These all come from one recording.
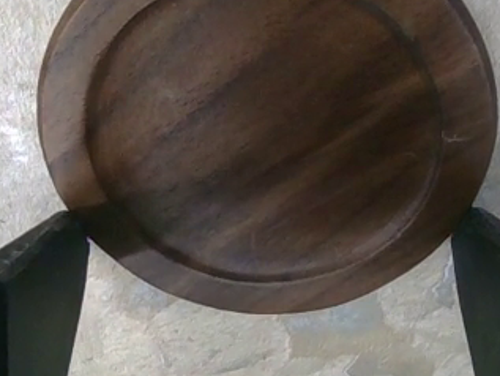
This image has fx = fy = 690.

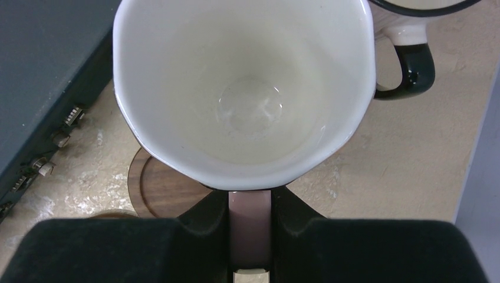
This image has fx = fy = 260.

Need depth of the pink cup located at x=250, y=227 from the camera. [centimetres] 8.8 cm
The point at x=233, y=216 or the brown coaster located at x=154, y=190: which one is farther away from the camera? The brown coaster located at x=154, y=190
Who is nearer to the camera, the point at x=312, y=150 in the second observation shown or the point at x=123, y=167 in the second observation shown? The point at x=312, y=150 in the second observation shown
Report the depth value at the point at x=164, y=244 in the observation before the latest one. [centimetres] 14.9 cm
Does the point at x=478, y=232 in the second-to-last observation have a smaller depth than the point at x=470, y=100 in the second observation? Yes
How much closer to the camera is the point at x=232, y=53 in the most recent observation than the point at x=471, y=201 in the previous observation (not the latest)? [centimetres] 2.2 cm
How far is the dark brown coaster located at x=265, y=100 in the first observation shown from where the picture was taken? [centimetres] 13.0 cm
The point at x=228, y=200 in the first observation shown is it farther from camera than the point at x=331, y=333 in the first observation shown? No
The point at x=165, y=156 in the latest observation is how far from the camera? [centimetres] 7.9 cm
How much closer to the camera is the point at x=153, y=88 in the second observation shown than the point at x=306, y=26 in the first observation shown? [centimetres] 3.6 cm
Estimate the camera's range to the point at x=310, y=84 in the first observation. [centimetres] 12.7 cm
